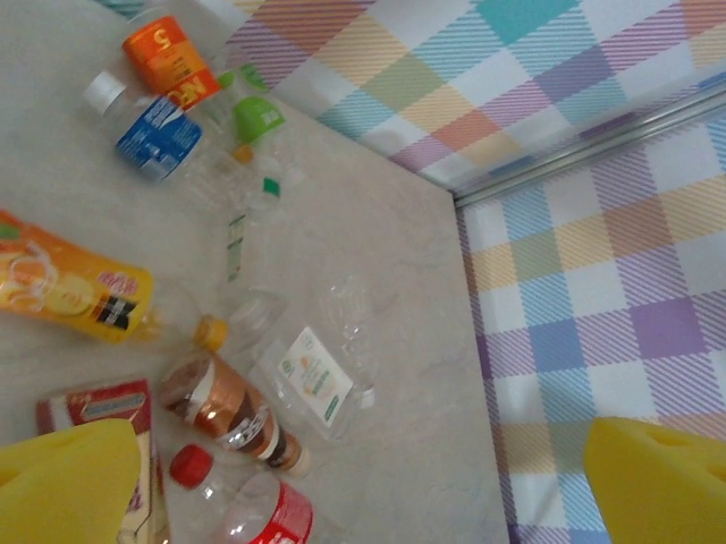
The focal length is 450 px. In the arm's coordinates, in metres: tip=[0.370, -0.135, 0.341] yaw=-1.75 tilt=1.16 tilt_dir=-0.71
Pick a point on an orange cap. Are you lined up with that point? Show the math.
Orange cap: at (210, 334)
Going straight down, the gripper lands: left of the picture
Error right in the picture ≈ 0.118 m
Error up in the picture ≈ 0.113 m
Picture right, in the arm's axes = (cos(yaw), sin(yaw)) = (cos(-1.75), sin(-1.75)) = (-0.178, -0.984)
Picture up, in the arm's axes = (-sin(yaw), cos(yaw)) = (0.984, -0.178)
Move = error right · picture right + error up · picture up = 0.118 · (-0.178, -0.984) + 0.113 · (0.984, -0.178) = (0.090, -0.136) m
Goal = tip + move = (0.370, -0.135) + (0.090, -0.136) = (0.460, -0.271) m
Length of the move = √(0.090² + (-0.136)²) = 0.163 m
Lined up (within 0.02 m)? 0.163 ≥ 0.02, so no
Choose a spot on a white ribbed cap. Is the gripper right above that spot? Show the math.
White ribbed cap: at (104, 90)
Going straight down, the gripper lands: left of the picture
Error right in the picture ≈ -0.014 m (measured in the arm's xy plane; from this camera angle, the point appears right of the landing spot)
Error up in the picture ≈ 0.291 m
Picture right, in the arm's axes = (cos(yaw), sin(yaw)) = (cos(-1.75), sin(-1.75)) = (-0.178, -0.984)
Picture up, in the arm's axes = (-sin(yaw), cos(yaw)) = (0.984, -0.178)
Move = error right · picture right + error up · picture up = -0.014 · (-0.178, -0.984) + 0.291 · (0.984, -0.178) = (0.289, -0.038) m
Goal = tip + move = (0.370, -0.135) + (0.289, -0.038) = (0.659, -0.173) m
Length of the move = √(0.289² + (-0.038)²) = 0.291 m
Lined up (within 0.02 m)? 0.291 ≥ 0.02, so no
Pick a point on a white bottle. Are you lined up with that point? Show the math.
White bottle: at (152, 130)
Going straight down, the gripper lands: left of the picture
Error right in the picture ≈ 0.025 m
Error up in the picture ≈ 0.265 m
Picture right, in the arm's axes = (cos(yaw), sin(yaw)) = (cos(-1.75), sin(-1.75)) = (-0.178, -0.984)
Picture up, in the arm's axes = (-sin(yaw), cos(yaw)) = (0.984, -0.178)
Move = error right · picture right + error up · picture up = 0.025 · (-0.178, -0.984) + 0.265 · (0.984, -0.178) = (0.256, -0.072) m
Goal = tip + move = (0.370, -0.135) + (0.256, -0.072) = (0.626, -0.207) m
Length of the move = √(0.256² + (-0.072)²) = 0.266 m
Lined up (within 0.02 m)? 0.266 ≥ 0.02, so no
